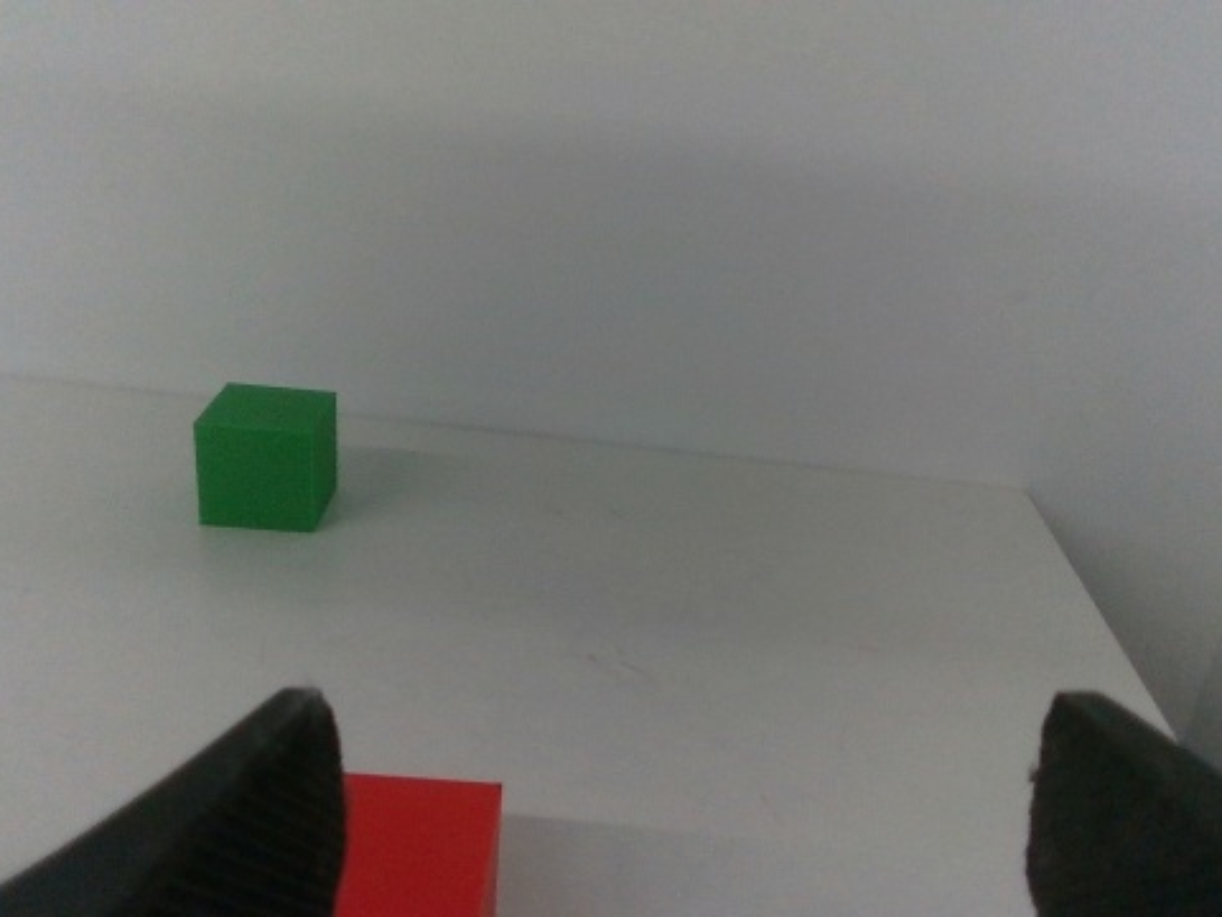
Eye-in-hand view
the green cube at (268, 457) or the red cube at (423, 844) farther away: The green cube
